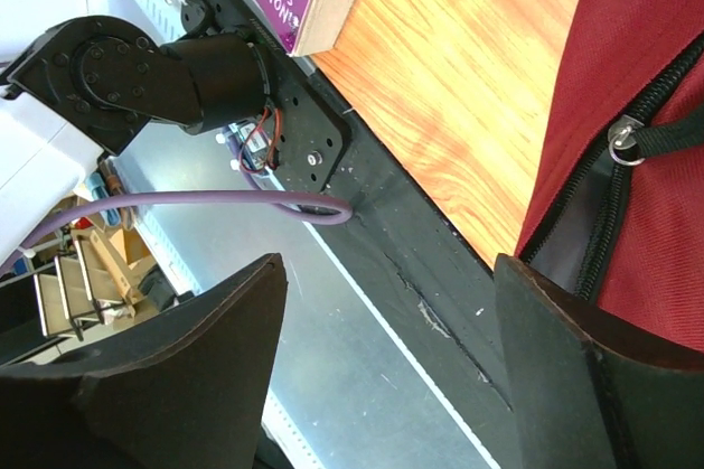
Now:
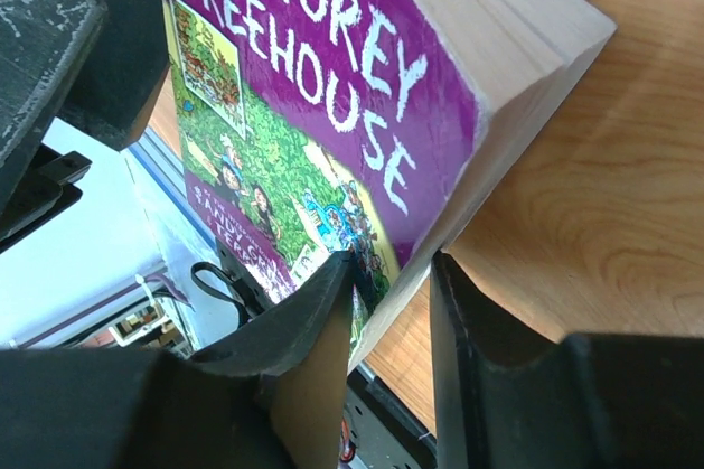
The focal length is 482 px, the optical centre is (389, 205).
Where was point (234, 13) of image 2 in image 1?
out of view
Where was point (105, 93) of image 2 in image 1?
out of view
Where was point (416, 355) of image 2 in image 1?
[361, 20]
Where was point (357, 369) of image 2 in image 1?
[299, 65]
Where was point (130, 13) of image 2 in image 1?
out of view
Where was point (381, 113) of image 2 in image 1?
out of view
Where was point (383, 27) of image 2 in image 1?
out of view
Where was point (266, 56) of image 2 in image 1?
out of view
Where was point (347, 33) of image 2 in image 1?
out of view
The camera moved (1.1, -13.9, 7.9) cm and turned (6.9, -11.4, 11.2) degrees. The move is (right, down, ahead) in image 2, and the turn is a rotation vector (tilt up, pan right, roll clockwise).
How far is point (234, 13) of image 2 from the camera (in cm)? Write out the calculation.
Match in image 1: out of view, so can't triangulate
Depth ~ 13.0 cm
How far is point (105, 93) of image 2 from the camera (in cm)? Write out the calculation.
Match in image 1: out of view, so can't triangulate
Depth ~ 18.8 cm
